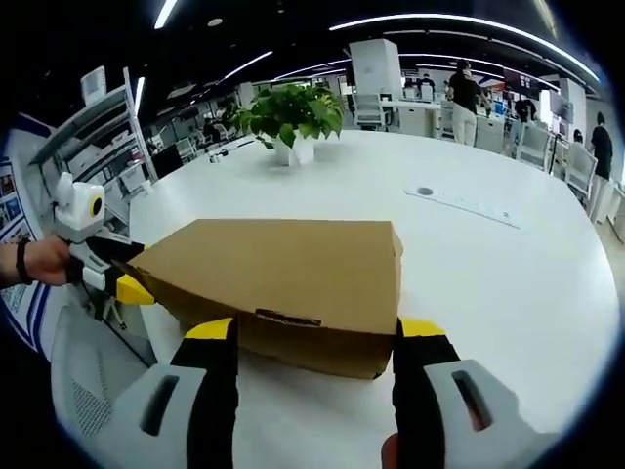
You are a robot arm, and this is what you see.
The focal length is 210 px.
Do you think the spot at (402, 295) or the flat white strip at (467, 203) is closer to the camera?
The spot at (402, 295).
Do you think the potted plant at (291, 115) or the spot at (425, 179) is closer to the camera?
The spot at (425, 179).
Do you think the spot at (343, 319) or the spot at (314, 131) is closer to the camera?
The spot at (343, 319).
